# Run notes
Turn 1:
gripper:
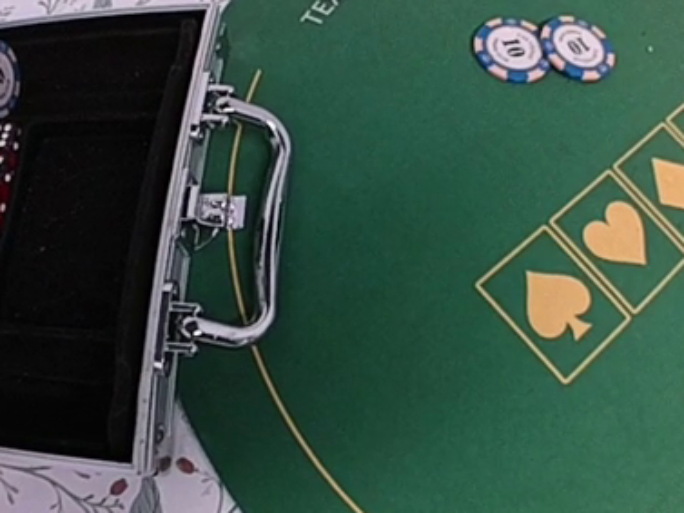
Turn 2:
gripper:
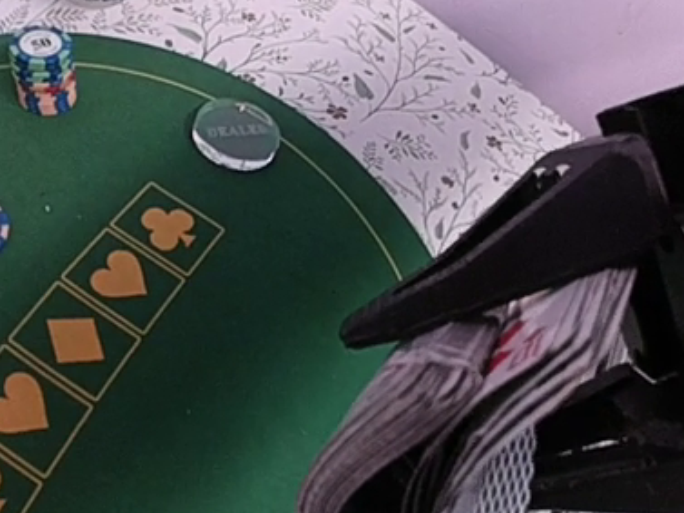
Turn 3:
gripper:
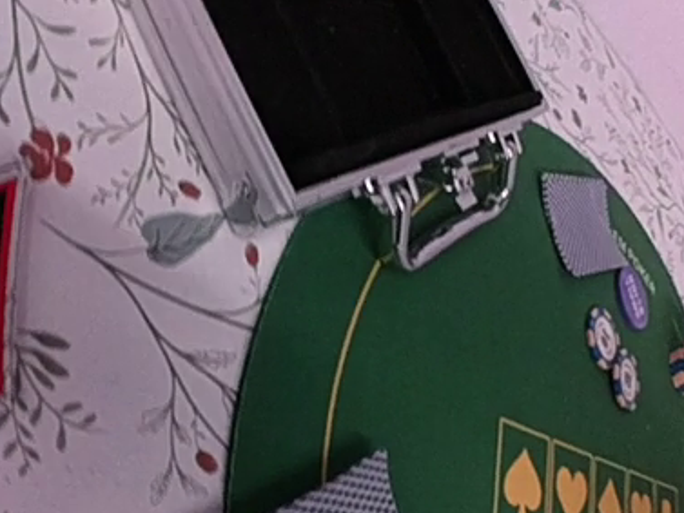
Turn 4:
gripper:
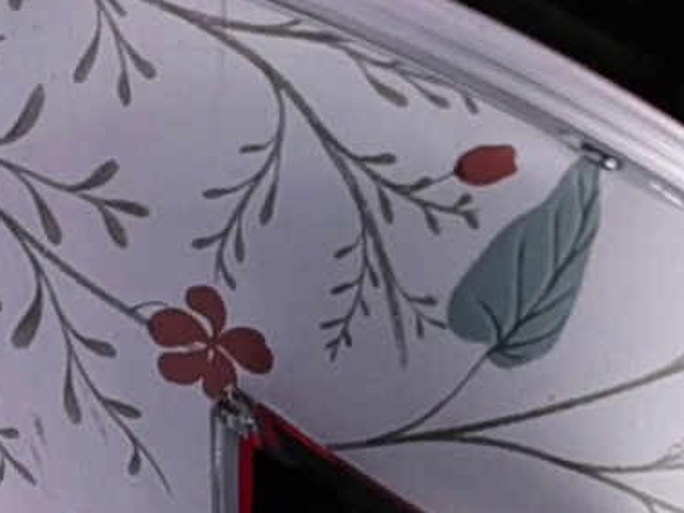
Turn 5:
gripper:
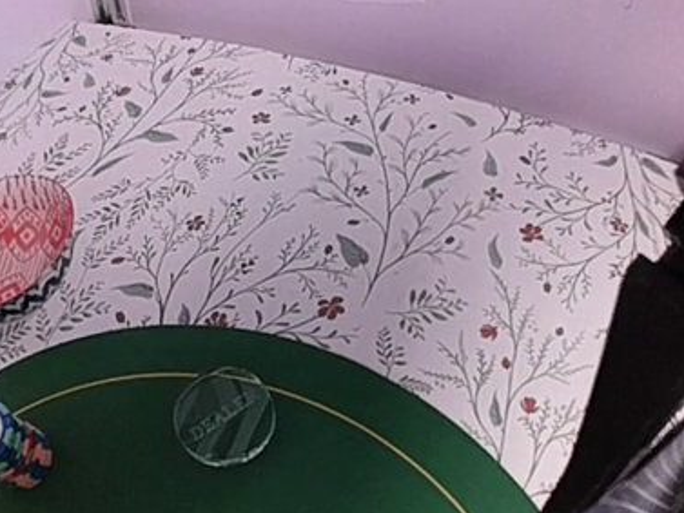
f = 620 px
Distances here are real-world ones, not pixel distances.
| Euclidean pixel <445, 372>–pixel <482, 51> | 352 millimeters |
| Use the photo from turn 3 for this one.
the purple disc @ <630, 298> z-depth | 394 millimeters |
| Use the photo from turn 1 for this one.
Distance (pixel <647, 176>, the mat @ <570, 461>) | 137 millimeters |
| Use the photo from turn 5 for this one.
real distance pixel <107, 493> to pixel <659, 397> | 314 millimeters |
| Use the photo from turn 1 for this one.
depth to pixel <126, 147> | 268 millimeters |
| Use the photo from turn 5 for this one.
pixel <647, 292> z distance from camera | 102 millimeters |
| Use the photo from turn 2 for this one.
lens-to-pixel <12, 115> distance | 347 millimeters |
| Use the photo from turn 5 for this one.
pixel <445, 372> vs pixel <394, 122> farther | pixel <394, 122> |
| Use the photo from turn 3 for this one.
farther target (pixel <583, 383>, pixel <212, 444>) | pixel <583, 383> |
